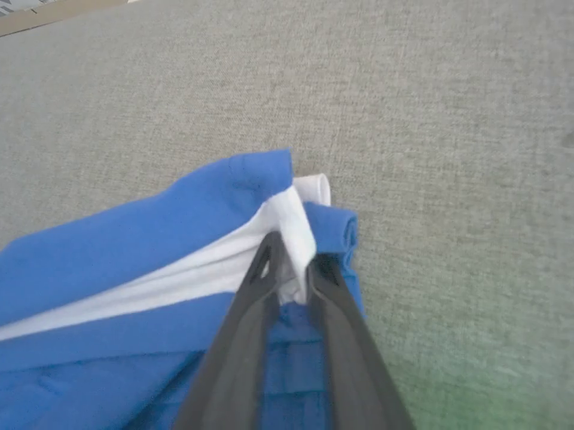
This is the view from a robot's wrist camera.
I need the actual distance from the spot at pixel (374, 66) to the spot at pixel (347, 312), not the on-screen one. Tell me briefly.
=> That's roughly 9.6 centimeters.
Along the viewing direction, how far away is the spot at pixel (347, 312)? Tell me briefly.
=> The depth is 7.0 centimeters.
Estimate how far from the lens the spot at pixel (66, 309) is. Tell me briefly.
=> 11.9 centimeters from the camera.
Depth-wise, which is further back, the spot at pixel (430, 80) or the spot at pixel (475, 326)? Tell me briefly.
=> The spot at pixel (430, 80) lies farther out.
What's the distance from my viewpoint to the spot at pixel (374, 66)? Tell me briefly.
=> Estimated at 11.7 centimeters.
